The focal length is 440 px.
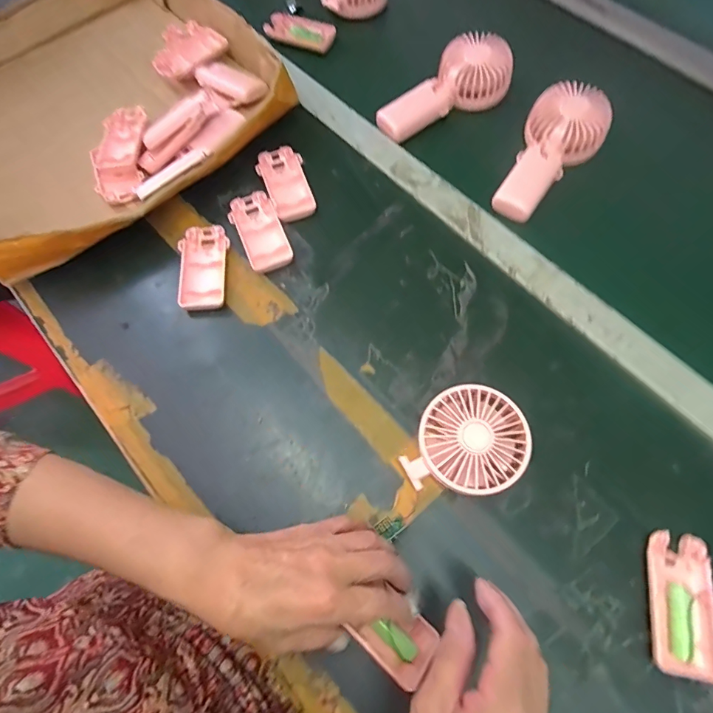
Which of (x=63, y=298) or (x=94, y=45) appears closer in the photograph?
(x=63, y=298)

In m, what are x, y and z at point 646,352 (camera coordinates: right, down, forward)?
(0.277, -0.004, 0.418)

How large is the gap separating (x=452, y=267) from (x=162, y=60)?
0.476 meters

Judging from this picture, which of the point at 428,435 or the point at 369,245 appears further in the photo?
the point at 369,245

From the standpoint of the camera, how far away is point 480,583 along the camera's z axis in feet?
0.952

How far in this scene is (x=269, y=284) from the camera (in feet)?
1.503

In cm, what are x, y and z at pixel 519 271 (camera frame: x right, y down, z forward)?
(17.0, -8.9, 45.7)

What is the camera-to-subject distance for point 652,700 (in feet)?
1.048

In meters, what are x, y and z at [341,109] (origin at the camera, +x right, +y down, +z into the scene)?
(-0.019, -0.314, 0.555)

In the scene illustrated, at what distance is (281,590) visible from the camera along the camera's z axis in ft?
0.881

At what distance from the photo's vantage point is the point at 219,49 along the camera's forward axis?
0.582 m

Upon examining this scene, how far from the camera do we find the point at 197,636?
347 mm

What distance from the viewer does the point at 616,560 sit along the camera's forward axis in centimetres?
35.4

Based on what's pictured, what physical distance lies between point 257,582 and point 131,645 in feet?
0.257

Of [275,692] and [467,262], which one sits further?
[467,262]

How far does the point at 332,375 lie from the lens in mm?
421

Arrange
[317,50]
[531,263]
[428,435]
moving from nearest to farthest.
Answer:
[428,435], [531,263], [317,50]

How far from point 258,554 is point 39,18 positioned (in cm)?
77.5

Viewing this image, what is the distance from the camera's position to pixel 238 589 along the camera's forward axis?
26.6 cm

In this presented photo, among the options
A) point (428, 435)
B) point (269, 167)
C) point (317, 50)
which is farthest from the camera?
point (317, 50)

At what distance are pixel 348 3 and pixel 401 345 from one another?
0.532 metres

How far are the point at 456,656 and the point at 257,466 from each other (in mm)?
211

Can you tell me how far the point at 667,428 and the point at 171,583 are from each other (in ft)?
1.386
